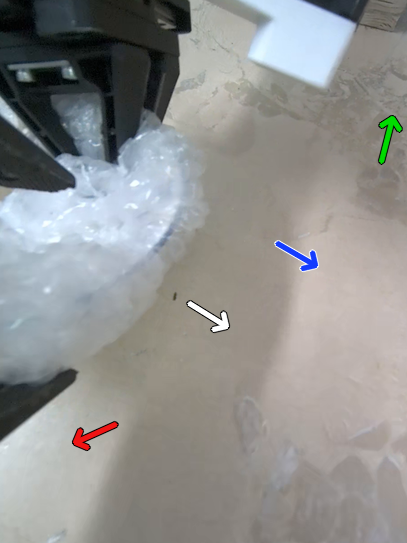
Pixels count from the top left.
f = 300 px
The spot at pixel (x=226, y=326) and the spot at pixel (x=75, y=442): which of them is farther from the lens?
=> spot at pixel (x=226, y=326)
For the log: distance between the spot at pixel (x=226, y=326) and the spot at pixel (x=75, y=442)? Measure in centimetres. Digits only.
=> 8.8
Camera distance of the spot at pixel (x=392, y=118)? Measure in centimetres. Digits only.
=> 25.9
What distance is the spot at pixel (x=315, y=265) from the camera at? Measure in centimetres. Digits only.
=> 19.0
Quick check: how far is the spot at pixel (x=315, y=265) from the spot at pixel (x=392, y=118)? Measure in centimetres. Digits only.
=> 17.2
